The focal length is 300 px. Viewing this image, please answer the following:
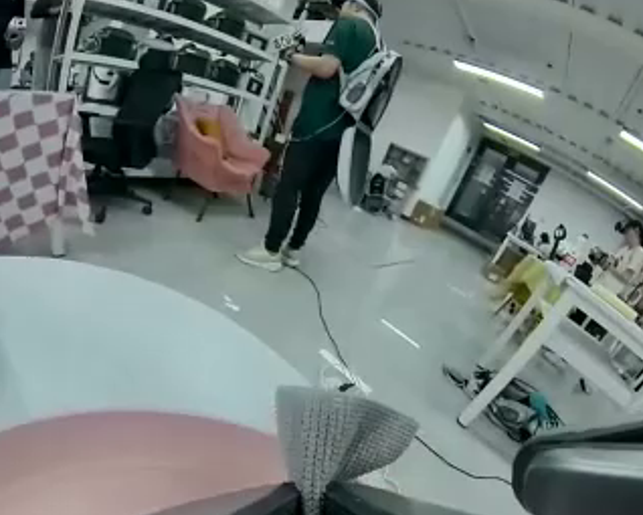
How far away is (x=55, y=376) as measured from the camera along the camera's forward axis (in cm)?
13.2

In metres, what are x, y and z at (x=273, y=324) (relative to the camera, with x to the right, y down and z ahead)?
(-0.220, 0.305, 1.378)

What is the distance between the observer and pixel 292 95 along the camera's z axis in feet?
16.985

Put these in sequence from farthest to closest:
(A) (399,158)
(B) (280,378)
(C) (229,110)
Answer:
(A) (399,158), (C) (229,110), (B) (280,378)

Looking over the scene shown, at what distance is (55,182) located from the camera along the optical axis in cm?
106.1

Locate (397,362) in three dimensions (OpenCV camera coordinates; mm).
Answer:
(394, 524, 1472)

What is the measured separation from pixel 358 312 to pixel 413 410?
0.711 meters

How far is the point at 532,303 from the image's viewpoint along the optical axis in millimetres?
1528

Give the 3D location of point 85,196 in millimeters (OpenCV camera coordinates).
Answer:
(-1016, -315, 1162)

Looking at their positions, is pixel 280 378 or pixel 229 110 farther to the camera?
pixel 229 110

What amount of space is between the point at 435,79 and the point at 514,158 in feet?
6.838

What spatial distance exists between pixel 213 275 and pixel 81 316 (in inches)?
56.76

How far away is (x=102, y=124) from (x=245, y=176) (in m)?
1.123

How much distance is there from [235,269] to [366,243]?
67.48 inches

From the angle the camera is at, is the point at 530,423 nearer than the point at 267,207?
Yes

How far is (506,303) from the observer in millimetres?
2930

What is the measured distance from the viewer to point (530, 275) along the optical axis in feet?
7.718

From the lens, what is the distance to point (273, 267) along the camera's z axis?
1.868 meters

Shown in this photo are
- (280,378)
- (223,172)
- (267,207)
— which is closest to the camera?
(280,378)

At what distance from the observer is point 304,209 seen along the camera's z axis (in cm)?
189.8

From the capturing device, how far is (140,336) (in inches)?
7.32

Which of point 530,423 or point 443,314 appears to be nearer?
point 530,423

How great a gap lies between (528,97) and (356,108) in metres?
4.097
